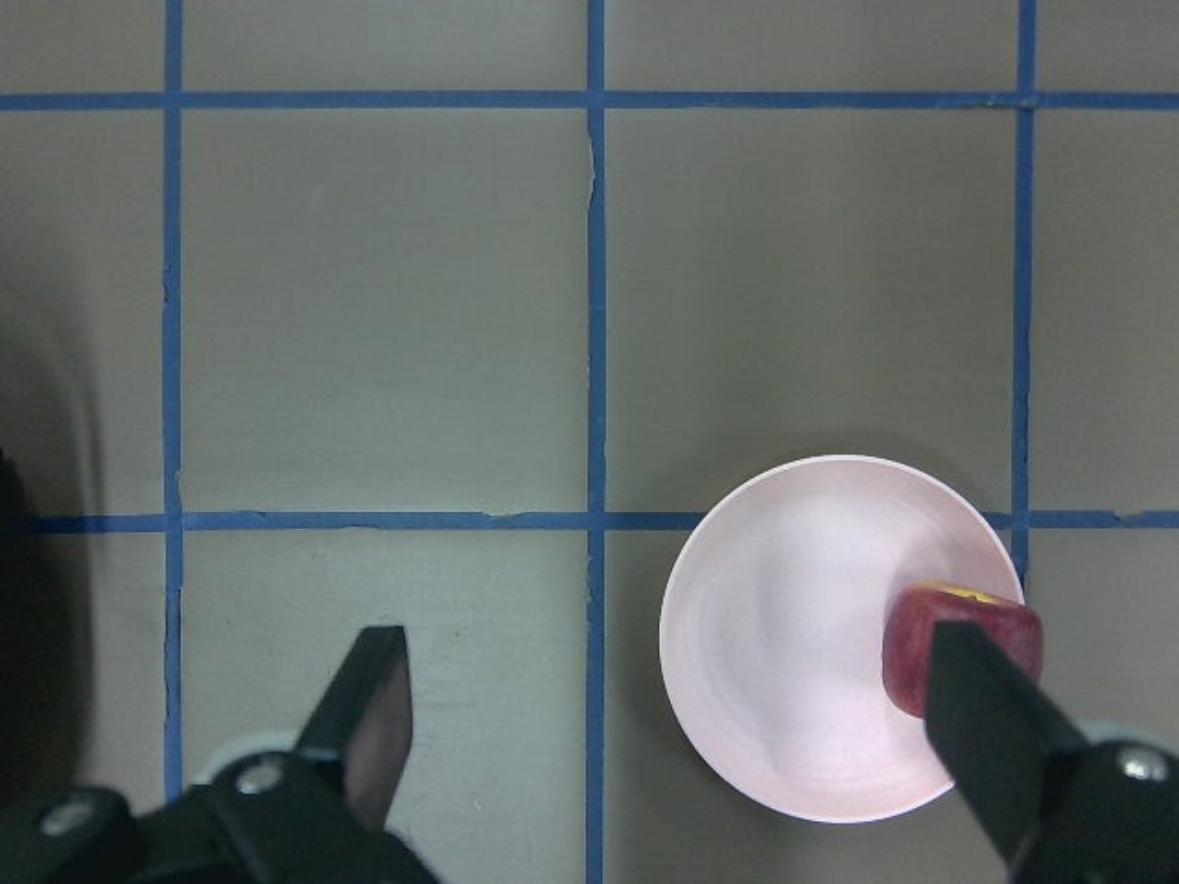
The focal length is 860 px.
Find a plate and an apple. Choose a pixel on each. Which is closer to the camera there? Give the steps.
Plate: at (787, 575), depth ≈ 47.8 cm
Apple: at (927, 603), depth ≈ 42.8 cm
Compare the depths: 42.8 < 47.8
Answer: apple
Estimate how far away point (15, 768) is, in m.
0.482
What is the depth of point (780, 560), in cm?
47.8
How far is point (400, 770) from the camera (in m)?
0.138
